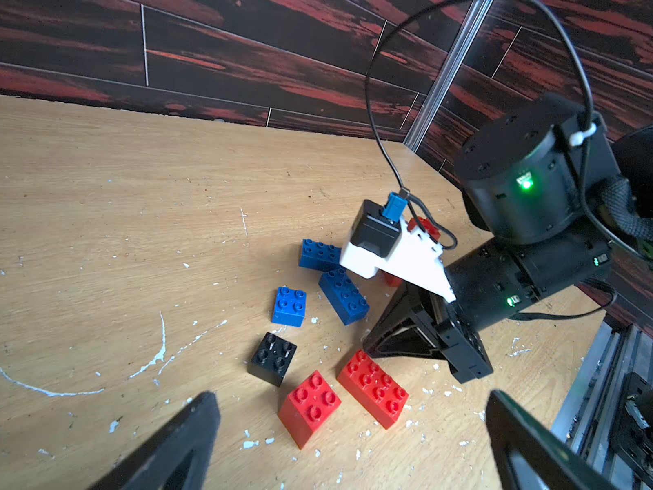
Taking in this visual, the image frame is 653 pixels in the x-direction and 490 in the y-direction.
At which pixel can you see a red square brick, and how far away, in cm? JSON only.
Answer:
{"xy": [311, 400], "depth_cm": 21.2}

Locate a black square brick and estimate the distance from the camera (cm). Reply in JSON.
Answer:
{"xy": [273, 356], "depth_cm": 24.8}

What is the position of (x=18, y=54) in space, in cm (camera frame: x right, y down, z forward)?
(-41.0, -23.9, 40.1)

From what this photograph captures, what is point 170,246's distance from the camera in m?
0.32

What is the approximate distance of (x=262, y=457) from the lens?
0.21 metres

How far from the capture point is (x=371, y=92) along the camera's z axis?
717 millimetres

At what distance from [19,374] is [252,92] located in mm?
531

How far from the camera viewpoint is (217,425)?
0.325ft

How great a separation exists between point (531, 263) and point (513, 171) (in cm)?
7.2

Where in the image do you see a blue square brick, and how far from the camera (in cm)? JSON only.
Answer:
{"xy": [289, 305], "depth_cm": 29.2}

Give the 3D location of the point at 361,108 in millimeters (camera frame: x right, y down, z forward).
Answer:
(98, -344, 734)

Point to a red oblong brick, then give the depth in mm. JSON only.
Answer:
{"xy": [372, 388], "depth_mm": 252}

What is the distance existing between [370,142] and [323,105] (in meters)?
0.18

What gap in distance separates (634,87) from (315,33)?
2.103 feet

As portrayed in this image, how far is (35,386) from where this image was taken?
0.663 feet

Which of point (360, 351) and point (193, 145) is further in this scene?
point (193, 145)

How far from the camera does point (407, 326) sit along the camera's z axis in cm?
22.9

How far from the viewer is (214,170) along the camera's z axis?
447 mm

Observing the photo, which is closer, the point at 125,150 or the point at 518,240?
the point at 518,240

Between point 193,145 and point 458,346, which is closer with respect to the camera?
point 458,346

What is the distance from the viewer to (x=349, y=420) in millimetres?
248
